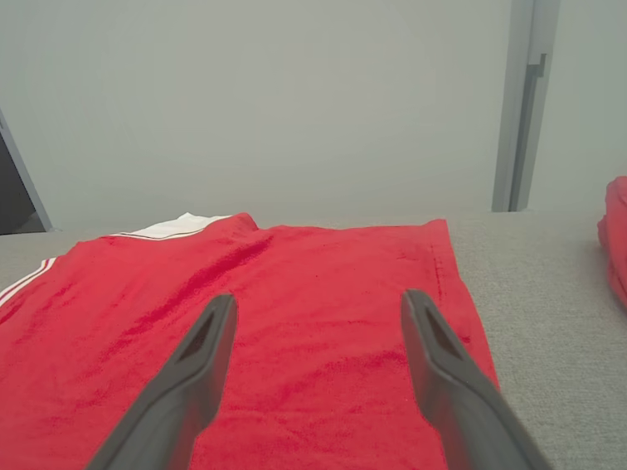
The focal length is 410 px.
> Work out which of point (564, 339) and point (391, 296) is closer to the camera.
Point (564, 339)
> Identify whichever of the garment at pixel (246, 352) and point (357, 201) lies farther from the camera.
Point (357, 201)
> Tell me the distance from the viewpoint to point (94, 390).
25.5 cm
> Is distance camera to point (78, 351) smaller than 53 cm?
Yes
> How far from the camera would you say point (407, 231) is?
41.8 cm
> Give the 3D distance separating the garment at pixel (246, 352) and point (289, 177).
56.7 cm
> I need to know if point (289, 177) is closer than 150 cm to the camera.
Yes
